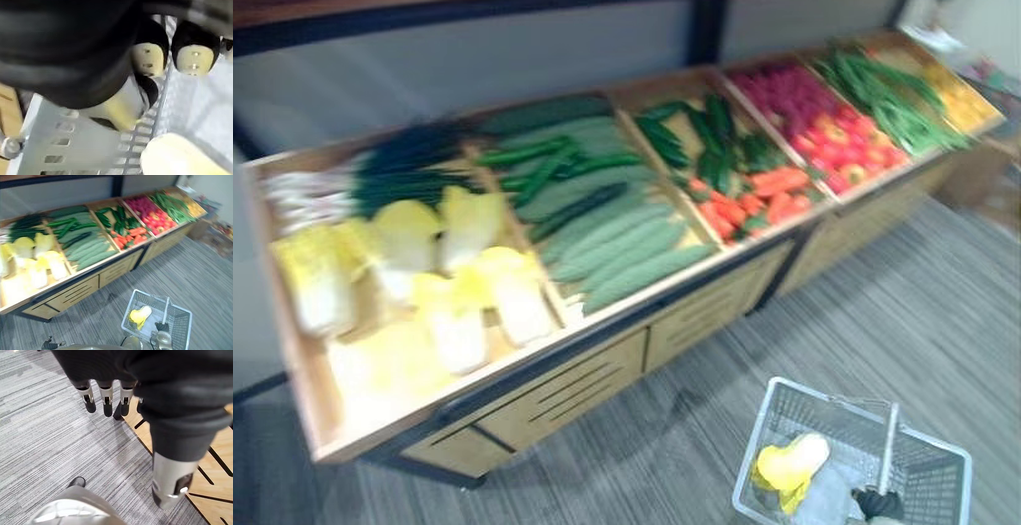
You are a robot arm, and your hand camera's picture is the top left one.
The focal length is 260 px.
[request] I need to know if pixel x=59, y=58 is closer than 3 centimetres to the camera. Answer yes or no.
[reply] no
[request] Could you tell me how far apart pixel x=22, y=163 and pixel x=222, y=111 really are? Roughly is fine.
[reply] approximately 0.23 metres
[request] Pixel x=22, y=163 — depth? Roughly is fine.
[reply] approximately 0.21 metres
